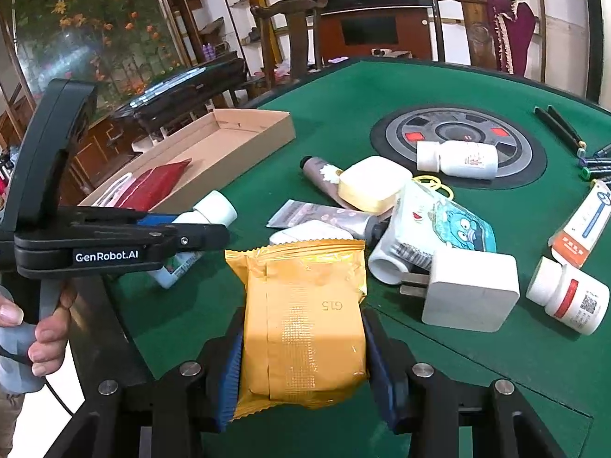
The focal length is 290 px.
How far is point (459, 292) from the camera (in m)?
0.124
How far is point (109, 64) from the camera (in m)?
2.013
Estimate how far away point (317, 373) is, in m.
0.090
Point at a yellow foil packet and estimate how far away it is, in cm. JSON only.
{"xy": [303, 319], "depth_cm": 10.2}
